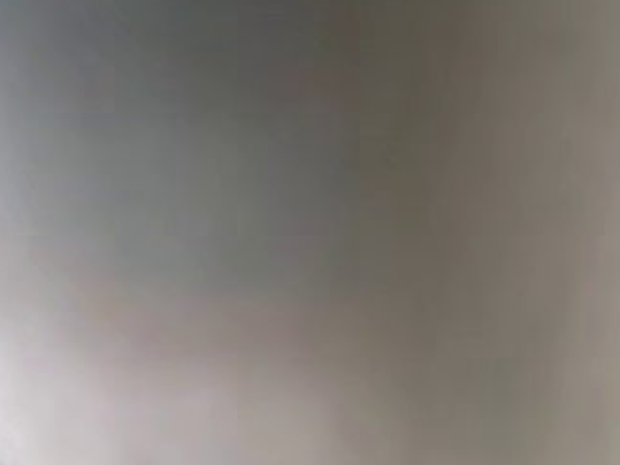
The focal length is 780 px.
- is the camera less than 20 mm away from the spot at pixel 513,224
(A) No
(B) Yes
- A
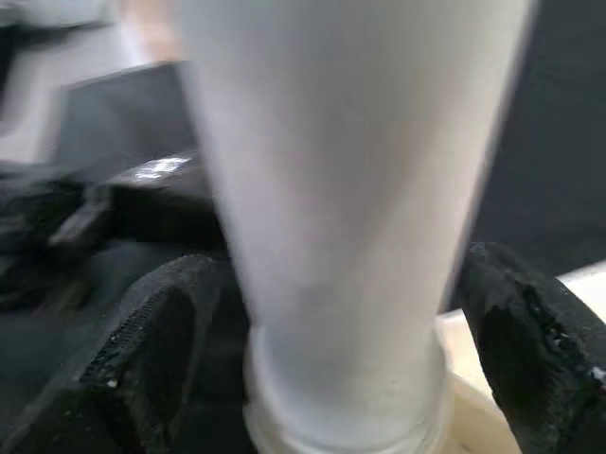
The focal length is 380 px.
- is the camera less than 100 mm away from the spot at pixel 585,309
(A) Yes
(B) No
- A
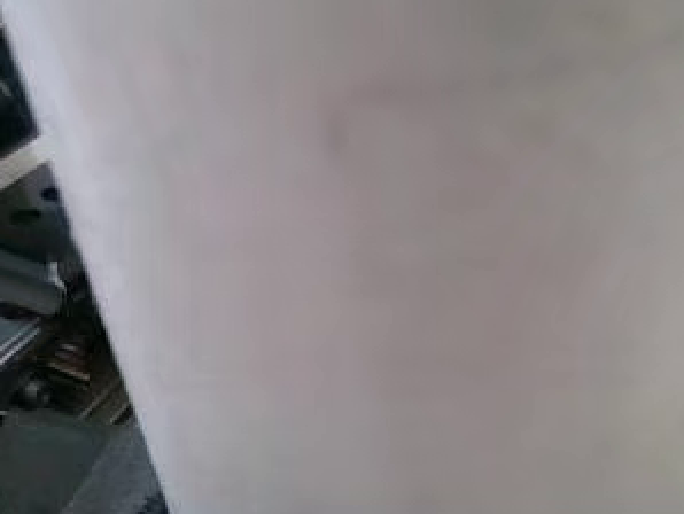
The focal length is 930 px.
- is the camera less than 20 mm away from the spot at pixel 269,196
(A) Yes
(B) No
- B
